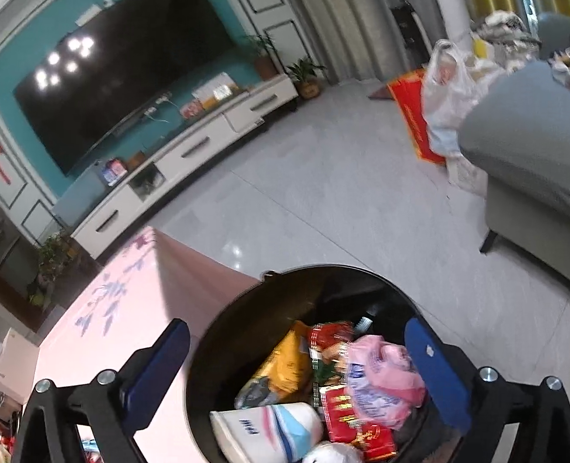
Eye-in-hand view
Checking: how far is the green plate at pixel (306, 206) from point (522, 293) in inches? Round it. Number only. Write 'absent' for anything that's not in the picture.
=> absent
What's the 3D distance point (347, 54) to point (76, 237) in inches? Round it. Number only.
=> 103
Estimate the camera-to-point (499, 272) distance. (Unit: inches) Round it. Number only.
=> 20
